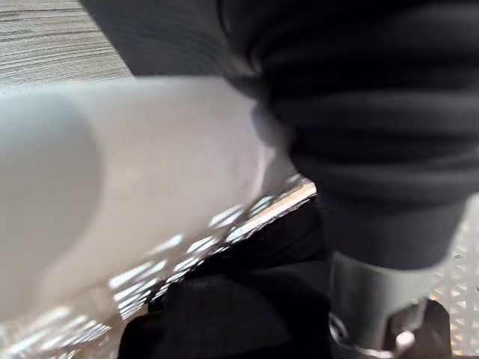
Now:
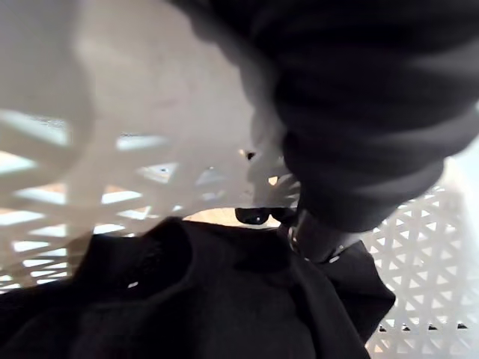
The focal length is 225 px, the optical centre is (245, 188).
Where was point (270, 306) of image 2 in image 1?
out of view
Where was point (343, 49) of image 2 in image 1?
on the gripper
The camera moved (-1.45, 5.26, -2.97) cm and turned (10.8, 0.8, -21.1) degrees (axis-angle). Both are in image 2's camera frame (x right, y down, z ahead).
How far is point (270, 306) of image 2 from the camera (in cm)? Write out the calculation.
Same point in image 1: out of view, so can't triangulate
Depth ≈ 11.0 cm
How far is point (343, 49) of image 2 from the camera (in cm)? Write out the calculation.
Same point in image 1: it moves with the camera, so can't triangulate
Depth ≈ 4.3 cm
